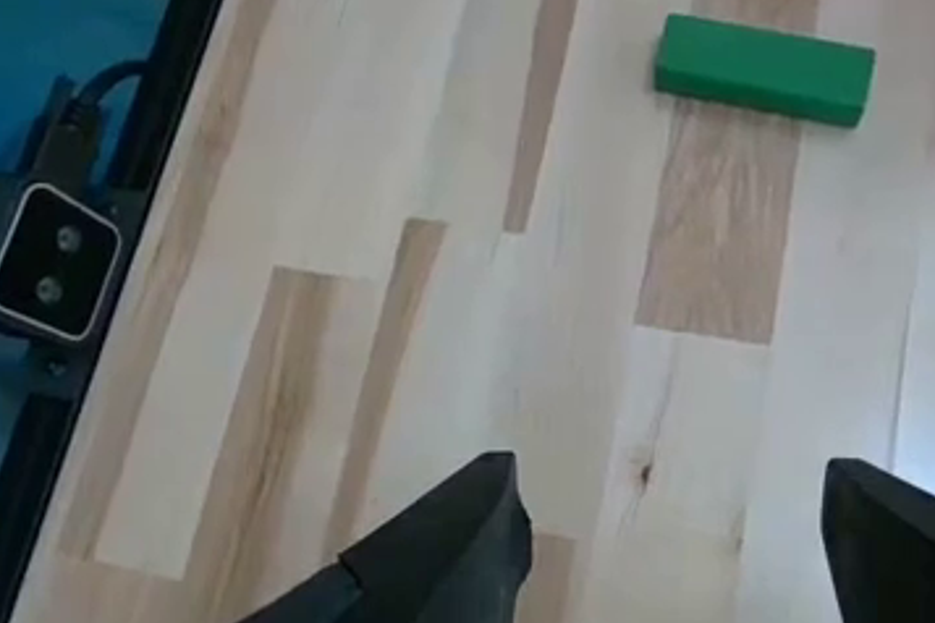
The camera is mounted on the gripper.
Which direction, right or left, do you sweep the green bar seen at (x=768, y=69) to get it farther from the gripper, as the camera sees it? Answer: right
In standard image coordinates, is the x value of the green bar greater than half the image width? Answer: yes
